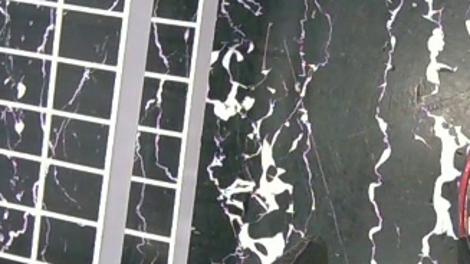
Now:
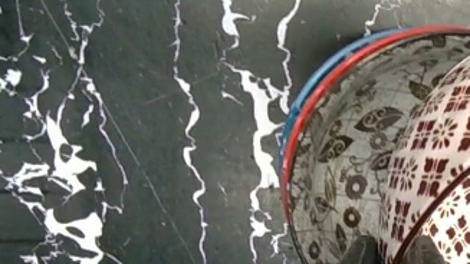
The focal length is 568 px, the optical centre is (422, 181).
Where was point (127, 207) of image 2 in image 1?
[309, 232]
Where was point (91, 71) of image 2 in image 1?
[308, 103]
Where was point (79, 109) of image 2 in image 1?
[291, 136]
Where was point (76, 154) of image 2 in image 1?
[279, 176]
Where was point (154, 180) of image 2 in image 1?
[338, 210]
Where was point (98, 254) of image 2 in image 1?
out of view
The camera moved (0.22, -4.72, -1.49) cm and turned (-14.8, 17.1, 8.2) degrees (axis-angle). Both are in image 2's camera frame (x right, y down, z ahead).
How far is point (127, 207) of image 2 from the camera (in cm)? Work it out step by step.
Match in image 1: (309, 232)
Lens distortion: small
With the camera's turn undone = (309, 232) rotated by (14.8, -17.1, -8.2) degrees = (112, 112)
Disparity in y = 112 − 207 = -95 px
Pixels from centre = 112 − 181 = -69 px
Depth = (focal length × move down − pixels from centre × move ahead) / disparity = (568 × (-4.72) − (-69) × (-1.49)) / (-95) = (-2680.96 − 102.81) / (-95) = -2783.77 / (-95) = 29.3 cm
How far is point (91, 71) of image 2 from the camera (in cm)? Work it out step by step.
Match in image 1: (308, 103)
Lens distortion: small
With the camera's turn undone = (308, 103) rotated by (14.8, -17.1, -8.2) degrees = (72, -41)
Disparity in y = -41 − 71 = -112 px
Pixels from centre = -41 − 181 = -222 px
Depth = (focal length × move down − pixels from centre × move ahead) / disparity = (568 × (-4.72) − (-222) × (-1.49)) / (-112) = (-2680.96 − 330.78) / (-112) = -3011.74 / (-112) = 26.9 cm
